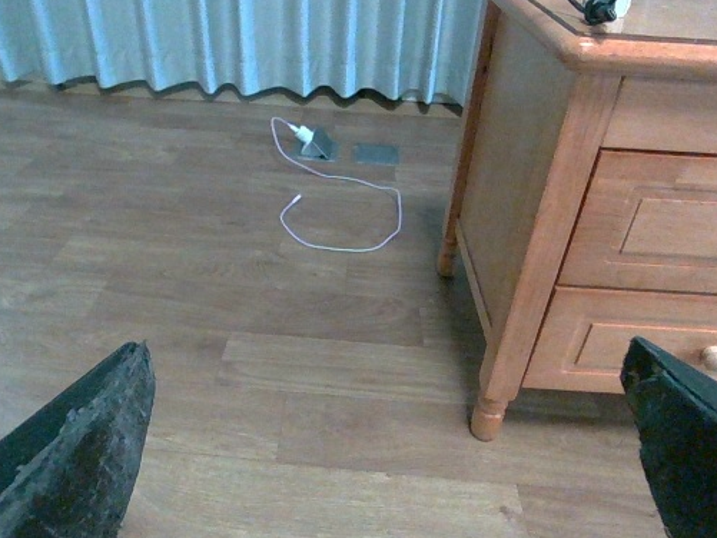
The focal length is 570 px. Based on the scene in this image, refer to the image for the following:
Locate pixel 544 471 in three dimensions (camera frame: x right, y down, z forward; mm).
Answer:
(228, 249, 723)

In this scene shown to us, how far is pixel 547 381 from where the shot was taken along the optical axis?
67.7 centimetres

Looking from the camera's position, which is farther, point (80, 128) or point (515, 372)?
point (80, 128)

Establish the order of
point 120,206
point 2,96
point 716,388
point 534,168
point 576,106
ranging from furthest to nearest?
point 2,96 → point 120,206 → point 534,168 → point 576,106 → point 716,388

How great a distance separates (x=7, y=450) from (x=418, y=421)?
739mm

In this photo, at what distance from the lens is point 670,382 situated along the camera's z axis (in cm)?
9.1

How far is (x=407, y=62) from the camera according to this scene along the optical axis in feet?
5.559

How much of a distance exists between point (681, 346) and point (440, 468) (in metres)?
0.307

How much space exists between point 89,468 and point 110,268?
101.0 centimetres

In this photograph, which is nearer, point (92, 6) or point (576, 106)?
point (576, 106)

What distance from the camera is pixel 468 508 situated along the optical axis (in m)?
0.674

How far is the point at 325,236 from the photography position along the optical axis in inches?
44.50

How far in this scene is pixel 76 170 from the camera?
4.237 ft

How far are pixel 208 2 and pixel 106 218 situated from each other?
2.590 ft

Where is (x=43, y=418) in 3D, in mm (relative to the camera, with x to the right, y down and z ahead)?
(-42, 20, 73)

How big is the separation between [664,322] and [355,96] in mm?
1373

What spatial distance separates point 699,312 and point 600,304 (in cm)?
10.4

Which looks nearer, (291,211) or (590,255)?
(590,255)

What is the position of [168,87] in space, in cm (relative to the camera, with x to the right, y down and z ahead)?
(-59.2, -56.4, 172.2)

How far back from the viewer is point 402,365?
86.0 centimetres

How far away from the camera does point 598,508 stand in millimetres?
687

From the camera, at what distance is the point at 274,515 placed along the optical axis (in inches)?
25.44

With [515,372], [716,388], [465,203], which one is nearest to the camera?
[716,388]
